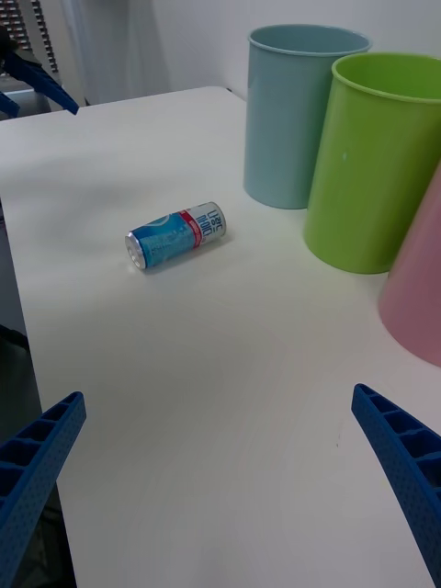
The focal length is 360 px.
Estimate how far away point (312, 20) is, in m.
0.64
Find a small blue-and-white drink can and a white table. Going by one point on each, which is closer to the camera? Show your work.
Small blue-and-white drink can: pixel (175, 237), depth ≈ 46.5 cm
White table: pixel (230, 386), depth ≈ 36.6 cm
Comparison: 36.6 < 46.5
Closer to the camera: white table
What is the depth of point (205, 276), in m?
0.48
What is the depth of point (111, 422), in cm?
33.7
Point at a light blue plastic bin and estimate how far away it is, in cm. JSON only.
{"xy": [292, 114], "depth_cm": 47.2}
